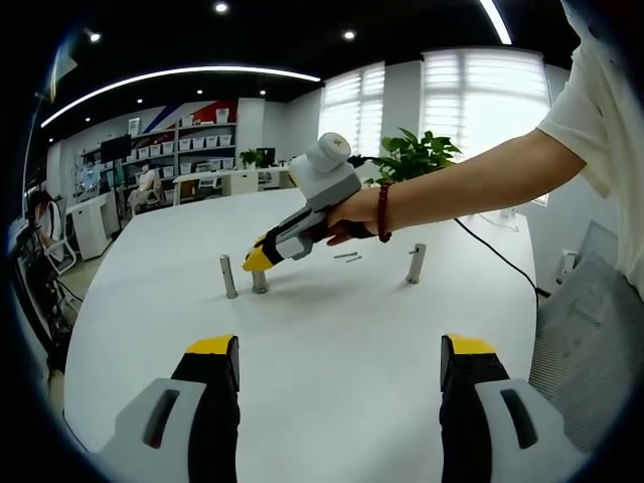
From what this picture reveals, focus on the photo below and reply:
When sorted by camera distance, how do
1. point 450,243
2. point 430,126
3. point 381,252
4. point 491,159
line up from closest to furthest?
point 491,159 < point 381,252 < point 450,243 < point 430,126

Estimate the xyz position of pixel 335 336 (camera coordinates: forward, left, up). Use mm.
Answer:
(228, 1, -104)

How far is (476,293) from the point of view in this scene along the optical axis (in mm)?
312

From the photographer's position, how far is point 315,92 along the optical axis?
3.833 metres

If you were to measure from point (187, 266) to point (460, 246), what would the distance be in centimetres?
65.2

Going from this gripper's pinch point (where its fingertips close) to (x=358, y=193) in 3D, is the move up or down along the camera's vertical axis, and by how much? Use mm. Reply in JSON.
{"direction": "up", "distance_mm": 116}

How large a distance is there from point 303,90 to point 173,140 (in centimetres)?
324.5

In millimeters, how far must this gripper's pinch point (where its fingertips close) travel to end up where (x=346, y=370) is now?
96

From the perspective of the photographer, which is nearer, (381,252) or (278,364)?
(278,364)

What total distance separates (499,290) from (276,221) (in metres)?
0.579

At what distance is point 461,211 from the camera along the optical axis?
0.199 m

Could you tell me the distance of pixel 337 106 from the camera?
136.37 inches

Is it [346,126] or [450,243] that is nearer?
[450,243]

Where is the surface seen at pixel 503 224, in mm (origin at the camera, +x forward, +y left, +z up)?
(840, -851, 106)

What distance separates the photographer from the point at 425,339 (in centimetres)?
22.3

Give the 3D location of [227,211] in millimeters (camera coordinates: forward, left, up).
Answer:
(681, 387, 120)

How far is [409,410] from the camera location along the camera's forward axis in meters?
0.140

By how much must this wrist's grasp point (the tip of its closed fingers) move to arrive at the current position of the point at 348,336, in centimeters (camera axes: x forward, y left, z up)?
(11.4, -1.0, -4.6)

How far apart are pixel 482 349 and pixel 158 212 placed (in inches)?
41.17

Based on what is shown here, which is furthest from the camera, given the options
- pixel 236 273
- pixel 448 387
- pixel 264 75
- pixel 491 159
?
pixel 264 75

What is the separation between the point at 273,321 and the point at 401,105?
3168 mm

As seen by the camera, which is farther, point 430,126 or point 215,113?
point 215,113

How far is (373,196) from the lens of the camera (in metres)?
0.225

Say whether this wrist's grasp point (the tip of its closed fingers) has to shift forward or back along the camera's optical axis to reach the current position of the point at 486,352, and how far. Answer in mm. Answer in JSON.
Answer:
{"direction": "back", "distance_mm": 41}

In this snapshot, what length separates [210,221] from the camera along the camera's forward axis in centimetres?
57.6

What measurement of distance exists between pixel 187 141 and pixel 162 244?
4761 millimetres

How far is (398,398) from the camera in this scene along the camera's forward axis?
15.3 centimetres
